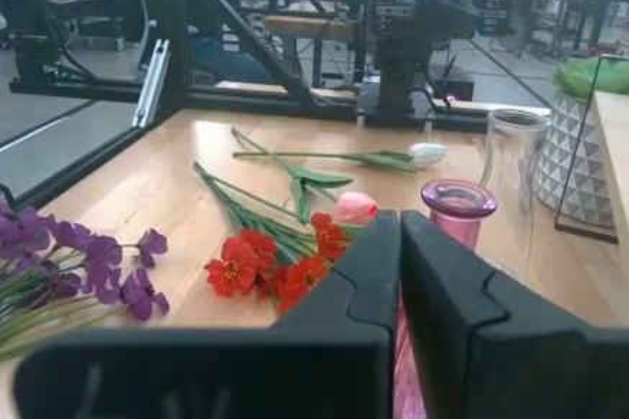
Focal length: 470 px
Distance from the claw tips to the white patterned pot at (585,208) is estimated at 0.447 metres.
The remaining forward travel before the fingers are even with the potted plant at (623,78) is 0.347 metres.
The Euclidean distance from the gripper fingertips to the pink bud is 0.333 metres.
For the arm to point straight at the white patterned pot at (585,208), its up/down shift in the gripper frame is 0.167 metres down.
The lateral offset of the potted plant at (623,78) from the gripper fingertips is 0.247 metres to the right.
